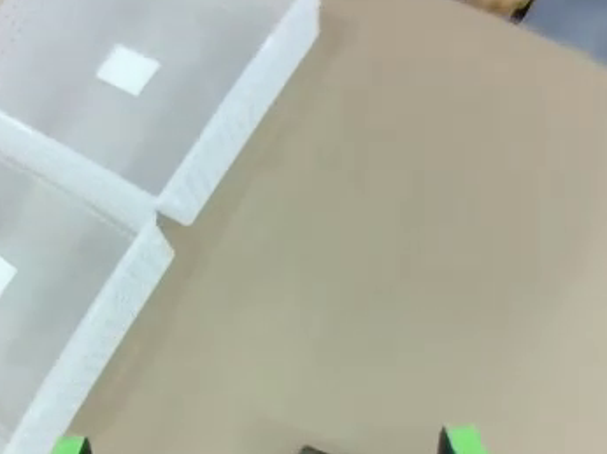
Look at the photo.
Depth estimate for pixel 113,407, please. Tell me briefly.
Looks like 42.7 centimeters.

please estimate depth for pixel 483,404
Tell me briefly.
Estimated at 39.3 centimeters.

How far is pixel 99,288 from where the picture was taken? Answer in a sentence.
I'd estimate 45.6 centimeters.

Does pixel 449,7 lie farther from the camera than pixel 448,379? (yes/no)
yes

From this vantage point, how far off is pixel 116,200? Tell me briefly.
42.9 centimeters or so.

